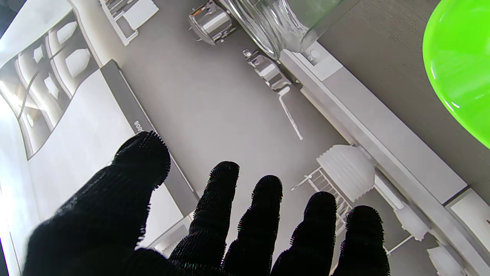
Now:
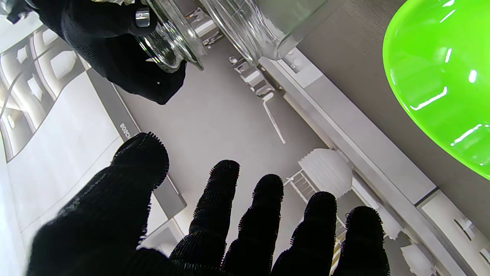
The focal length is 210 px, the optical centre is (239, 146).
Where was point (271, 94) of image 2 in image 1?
[288, 88]
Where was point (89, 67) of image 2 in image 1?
[102, 65]
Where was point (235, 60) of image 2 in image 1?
[249, 54]
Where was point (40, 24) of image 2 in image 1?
[53, 24]
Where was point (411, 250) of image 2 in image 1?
[439, 253]
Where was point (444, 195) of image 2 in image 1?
[476, 194]
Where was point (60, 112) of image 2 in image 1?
[76, 110]
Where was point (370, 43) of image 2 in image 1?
[401, 31]
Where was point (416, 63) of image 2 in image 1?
[463, 52]
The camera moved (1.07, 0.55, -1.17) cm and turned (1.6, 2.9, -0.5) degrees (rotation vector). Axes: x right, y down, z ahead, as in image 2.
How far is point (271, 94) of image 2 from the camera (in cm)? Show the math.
In image 1: (288, 88)
Lens distortion: small
With the camera's turn undone = (288, 88) rotated by (-1.6, -2.9, 0.5) degrees = (277, 95)
Disparity in x = 277 - 271 = 6 px, too small to triangulate
Estimated depth ~ 49.5 cm
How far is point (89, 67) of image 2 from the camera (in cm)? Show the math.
In image 1: (102, 65)
Lens distortion: small
With the camera's turn undone = (102, 65) rotated by (-1.6, -2.9, 0.5) degrees = (89, 68)
Disparity in y = 68 - 67 = 1 px, too small to triangulate
Estimated depth ~ 60.3 cm
